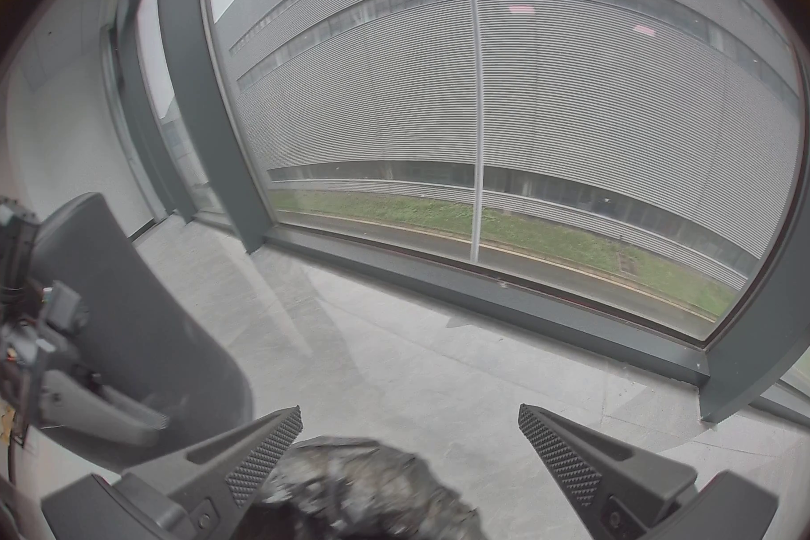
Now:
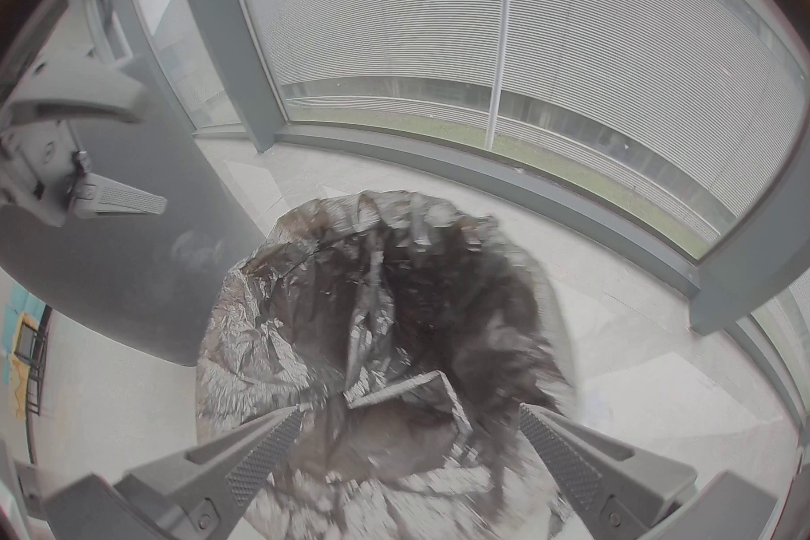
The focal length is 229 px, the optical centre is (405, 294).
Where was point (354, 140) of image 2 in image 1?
[335, 252]
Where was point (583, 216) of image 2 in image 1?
[576, 330]
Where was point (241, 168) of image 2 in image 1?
[230, 269]
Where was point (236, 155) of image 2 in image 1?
[228, 249]
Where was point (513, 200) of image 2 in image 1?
[498, 318]
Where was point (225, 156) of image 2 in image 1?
[217, 251]
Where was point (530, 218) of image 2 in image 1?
[518, 337]
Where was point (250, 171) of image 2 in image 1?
[237, 275]
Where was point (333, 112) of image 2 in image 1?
[315, 219]
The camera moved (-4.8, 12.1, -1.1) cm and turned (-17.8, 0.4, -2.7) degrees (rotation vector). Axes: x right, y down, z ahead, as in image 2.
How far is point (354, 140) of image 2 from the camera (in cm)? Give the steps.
Match in image 1: (335, 252)
Lens distortion: too large to triangulate
Depth by eye ≈ 56.1 cm
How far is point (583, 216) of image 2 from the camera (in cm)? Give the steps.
Match in image 1: (576, 330)
Lens distortion: too large to triangulate
Depth by eye ≈ 36.7 cm
